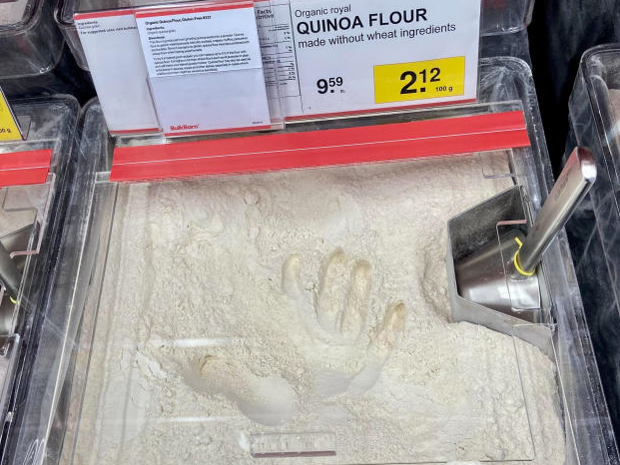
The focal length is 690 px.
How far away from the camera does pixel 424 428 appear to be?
69 cm

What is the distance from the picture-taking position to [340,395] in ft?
2.35

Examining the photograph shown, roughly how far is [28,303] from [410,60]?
20.3 inches

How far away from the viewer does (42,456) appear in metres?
0.69

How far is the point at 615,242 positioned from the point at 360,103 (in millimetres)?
326

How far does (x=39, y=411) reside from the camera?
2.37 feet

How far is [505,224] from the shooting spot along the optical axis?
2.62 feet

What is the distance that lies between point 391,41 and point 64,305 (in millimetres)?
475

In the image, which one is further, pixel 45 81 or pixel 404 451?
pixel 45 81

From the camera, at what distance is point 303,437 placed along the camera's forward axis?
0.69 meters

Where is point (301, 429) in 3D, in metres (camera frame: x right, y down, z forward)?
(-0.01, 0.20, 0.70)

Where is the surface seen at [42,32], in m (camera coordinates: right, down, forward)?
(-0.34, -0.25, 0.87)

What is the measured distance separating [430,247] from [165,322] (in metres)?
0.32

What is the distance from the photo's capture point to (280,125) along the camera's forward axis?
2.77 feet

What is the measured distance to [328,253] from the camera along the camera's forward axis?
816 millimetres

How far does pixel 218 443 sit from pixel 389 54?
456 millimetres

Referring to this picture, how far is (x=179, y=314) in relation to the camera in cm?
78

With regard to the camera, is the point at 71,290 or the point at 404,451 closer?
the point at 404,451

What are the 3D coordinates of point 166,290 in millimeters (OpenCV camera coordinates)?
(-168, 68, 804)

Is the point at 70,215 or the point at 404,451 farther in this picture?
the point at 70,215

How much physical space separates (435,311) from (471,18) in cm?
31
